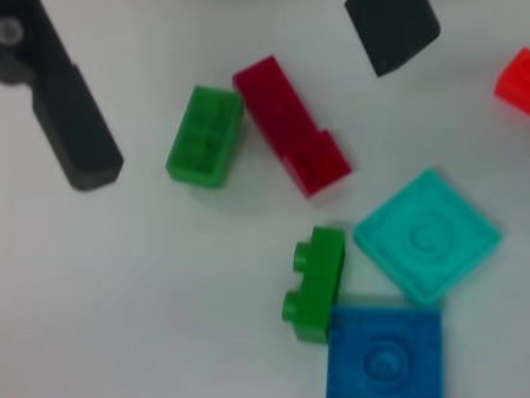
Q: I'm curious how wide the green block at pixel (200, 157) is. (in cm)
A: My estimate is 1.8 centimeters.
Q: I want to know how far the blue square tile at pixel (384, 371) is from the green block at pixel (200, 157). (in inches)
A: I get 3.5 inches.
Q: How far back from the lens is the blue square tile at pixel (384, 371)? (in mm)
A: I'd estimate 206 millimeters.
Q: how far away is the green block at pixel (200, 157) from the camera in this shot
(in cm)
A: 23.4 centimeters or so.
